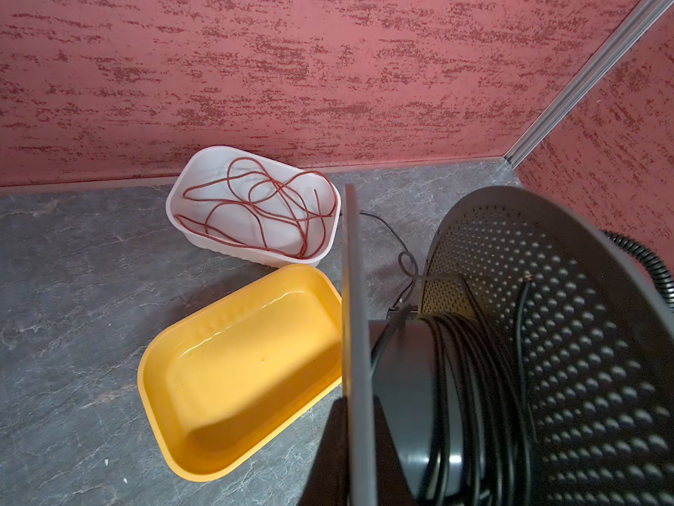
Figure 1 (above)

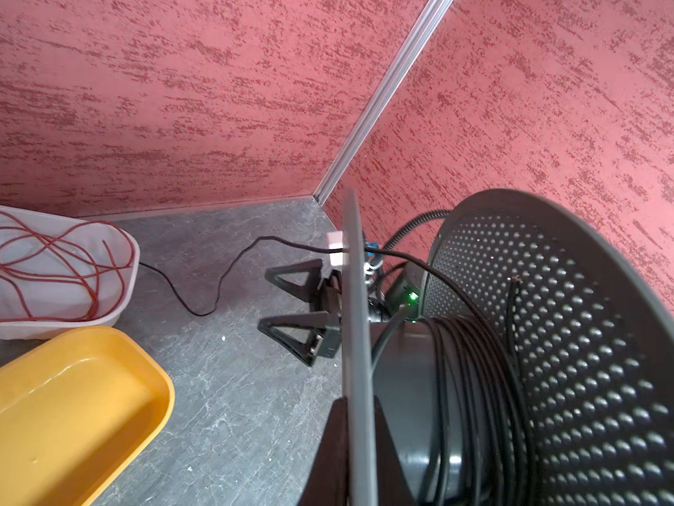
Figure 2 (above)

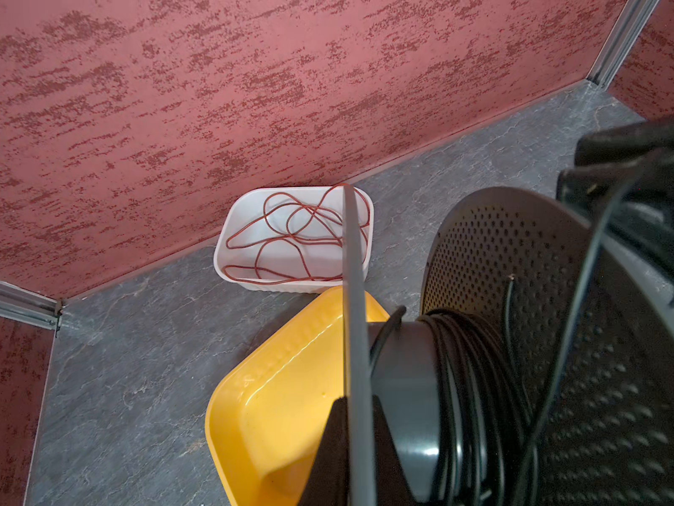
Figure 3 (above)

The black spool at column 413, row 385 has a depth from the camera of 0.105 m.
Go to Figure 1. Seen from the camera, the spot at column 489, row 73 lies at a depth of 0.517 m.
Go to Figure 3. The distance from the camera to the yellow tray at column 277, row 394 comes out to 0.398 m.
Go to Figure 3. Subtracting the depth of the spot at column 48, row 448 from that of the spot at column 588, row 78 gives 0.139 m.
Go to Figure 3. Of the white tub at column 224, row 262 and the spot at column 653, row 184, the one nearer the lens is the spot at column 653, row 184.
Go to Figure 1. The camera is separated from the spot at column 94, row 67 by 0.364 m.
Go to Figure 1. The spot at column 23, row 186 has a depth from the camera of 0.461 m.
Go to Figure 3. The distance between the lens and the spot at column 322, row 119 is 0.458 m.
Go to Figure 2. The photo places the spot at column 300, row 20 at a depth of 0.488 m.
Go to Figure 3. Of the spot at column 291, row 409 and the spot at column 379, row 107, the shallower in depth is the spot at column 291, row 409.
